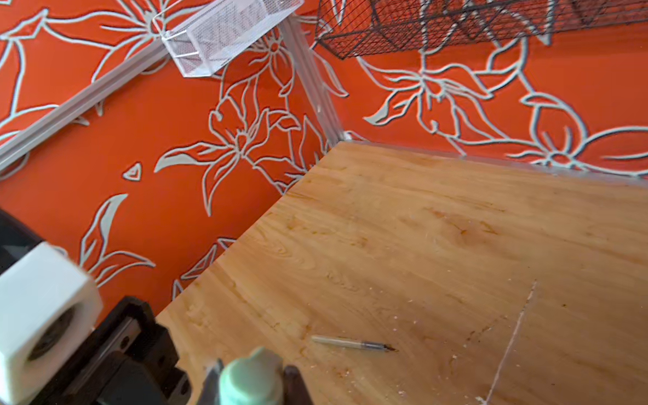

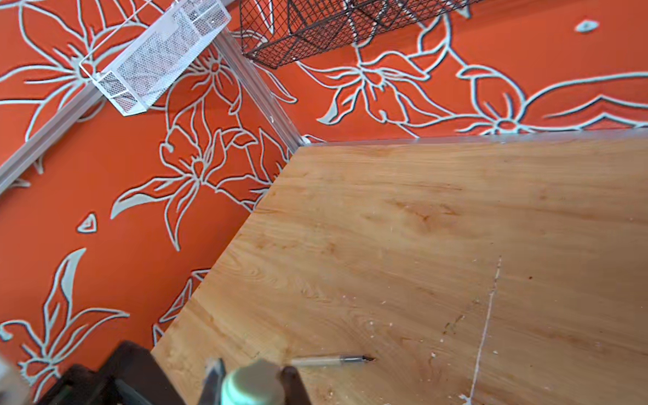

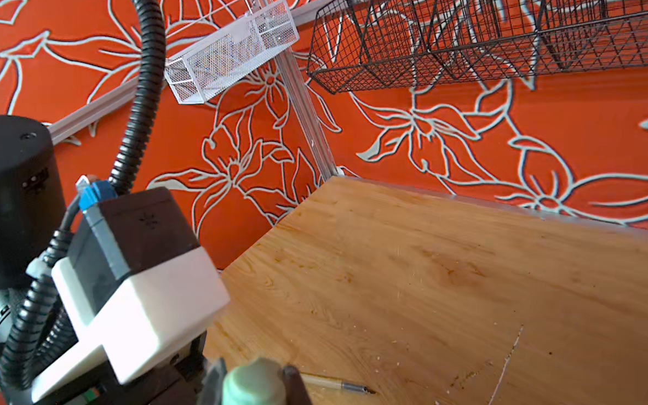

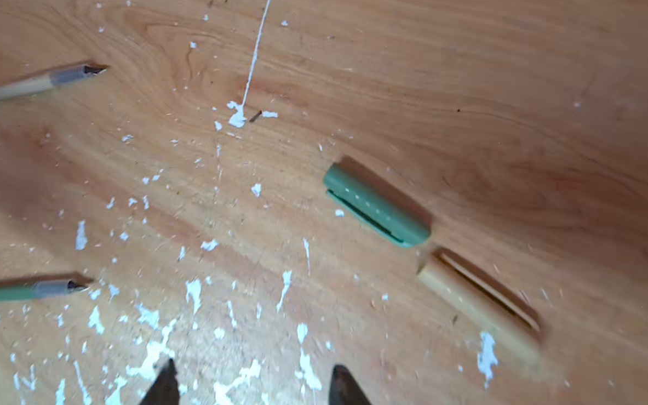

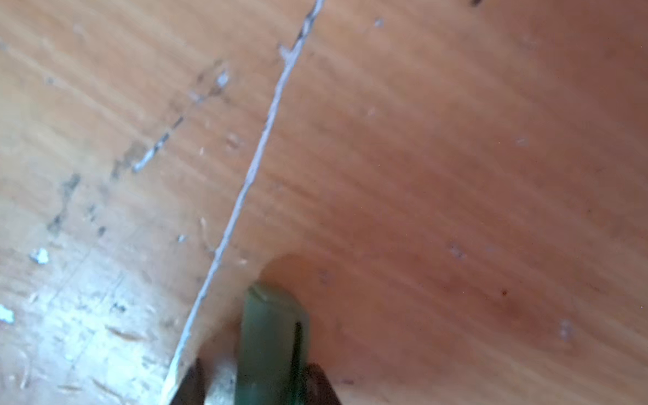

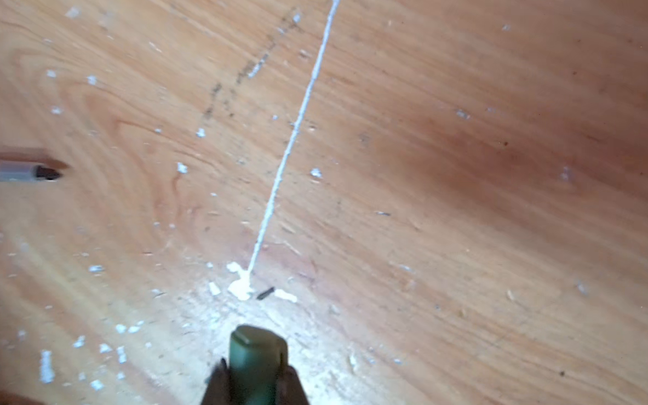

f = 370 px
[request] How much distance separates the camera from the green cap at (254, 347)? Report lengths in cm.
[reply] 9
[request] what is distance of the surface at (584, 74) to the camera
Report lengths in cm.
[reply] 14
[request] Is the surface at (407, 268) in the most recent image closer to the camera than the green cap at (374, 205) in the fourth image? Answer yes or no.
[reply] yes
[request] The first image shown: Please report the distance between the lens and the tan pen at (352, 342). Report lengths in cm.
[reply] 55
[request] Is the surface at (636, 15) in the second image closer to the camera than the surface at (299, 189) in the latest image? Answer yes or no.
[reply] no
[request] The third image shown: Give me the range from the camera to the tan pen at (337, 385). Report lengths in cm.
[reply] 52
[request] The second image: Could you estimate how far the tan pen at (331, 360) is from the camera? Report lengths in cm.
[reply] 52
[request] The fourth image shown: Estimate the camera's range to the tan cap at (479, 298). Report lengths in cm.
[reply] 19
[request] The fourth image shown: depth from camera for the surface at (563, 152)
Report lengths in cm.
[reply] 20
